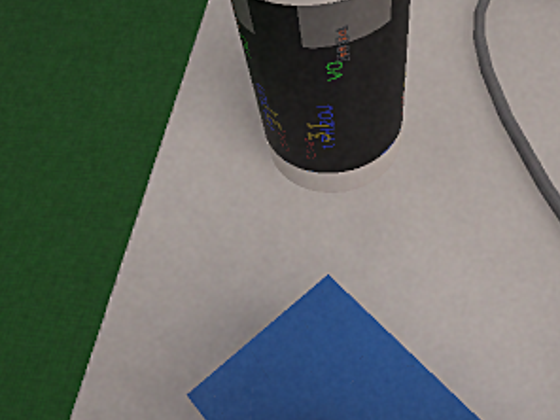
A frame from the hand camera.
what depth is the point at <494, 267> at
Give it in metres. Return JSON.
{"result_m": 0.223}
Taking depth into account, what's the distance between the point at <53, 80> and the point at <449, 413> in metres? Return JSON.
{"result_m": 1.286}
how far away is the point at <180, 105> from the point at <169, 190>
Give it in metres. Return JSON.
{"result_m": 0.054}
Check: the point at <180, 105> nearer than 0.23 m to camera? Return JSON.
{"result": false}
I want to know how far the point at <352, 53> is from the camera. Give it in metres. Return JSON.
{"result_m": 0.189}
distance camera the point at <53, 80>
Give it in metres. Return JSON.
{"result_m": 1.253}
